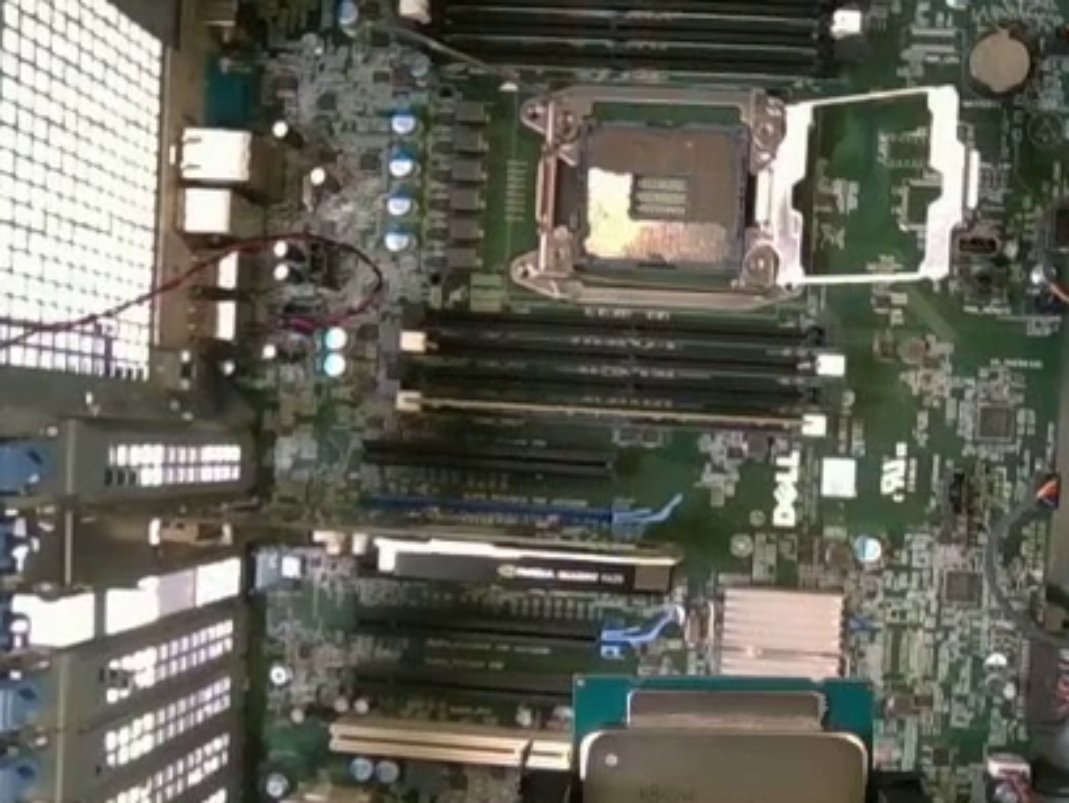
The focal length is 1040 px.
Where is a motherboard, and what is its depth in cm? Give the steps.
Position in the image: (659, 375)
Edges: (250, 378), (1058, 396)
Apparent span = sqrt((1058 - 250)**2 + (396 - 378)**2) = 808 px
True span ~ 28.9 cm
Depth = focal length * true span / apparent span = 1040 * 28.9 / 808 = 37.2 cm
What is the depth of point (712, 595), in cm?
37.0
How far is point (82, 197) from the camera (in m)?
0.297
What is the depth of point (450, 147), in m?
0.368
